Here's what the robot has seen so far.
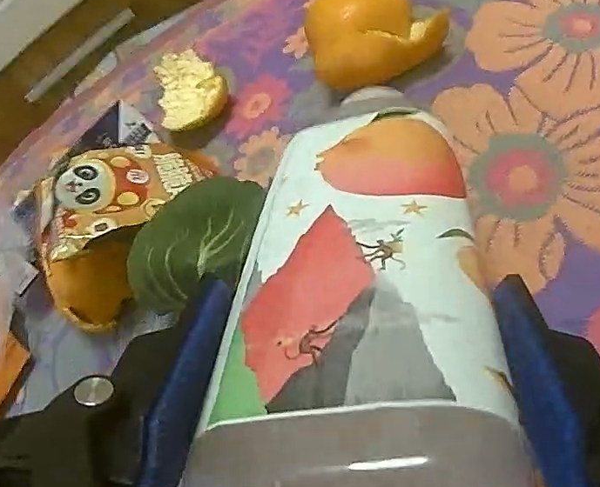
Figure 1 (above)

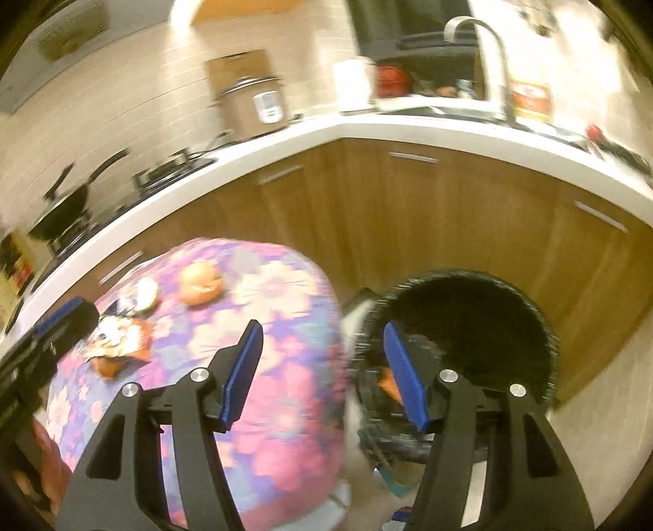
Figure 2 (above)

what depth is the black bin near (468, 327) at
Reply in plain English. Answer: Relative to the camera, the black bin near (468, 327) sits at a depth of 36.9 centimetres.
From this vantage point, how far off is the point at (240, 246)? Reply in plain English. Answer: The point at (240, 246) sits 41.4 centimetres from the camera.
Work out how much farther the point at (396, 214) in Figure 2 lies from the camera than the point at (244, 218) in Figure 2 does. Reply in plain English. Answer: The offset in depth of the point at (396, 214) in Figure 2 relative to the point at (244, 218) in Figure 2 is 10.7 centimetres.
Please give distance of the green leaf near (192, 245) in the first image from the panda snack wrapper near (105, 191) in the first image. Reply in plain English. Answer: Measured in 3D, the distance from the green leaf near (192, 245) in the first image to the panda snack wrapper near (105, 191) in the first image is 6.9 centimetres.
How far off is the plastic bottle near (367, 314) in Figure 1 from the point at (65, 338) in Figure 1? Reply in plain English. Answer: The plastic bottle near (367, 314) in Figure 1 lies at a distance from the point at (65, 338) in Figure 1 of about 25.3 centimetres.
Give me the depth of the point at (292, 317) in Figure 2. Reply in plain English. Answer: The range from the camera to the point at (292, 317) in Figure 2 is 27.2 centimetres.
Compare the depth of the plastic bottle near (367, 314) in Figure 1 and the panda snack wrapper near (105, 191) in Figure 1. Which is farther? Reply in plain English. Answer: Of the plastic bottle near (367, 314) in Figure 1 and the panda snack wrapper near (105, 191) in Figure 1, the camera is farther from the panda snack wrapper.
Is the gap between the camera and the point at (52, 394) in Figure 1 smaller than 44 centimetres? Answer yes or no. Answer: yes
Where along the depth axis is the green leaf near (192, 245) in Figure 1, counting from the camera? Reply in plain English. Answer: The depth of the green leaf near (192, 245) in Figure 1 is 21.9 centimetres.
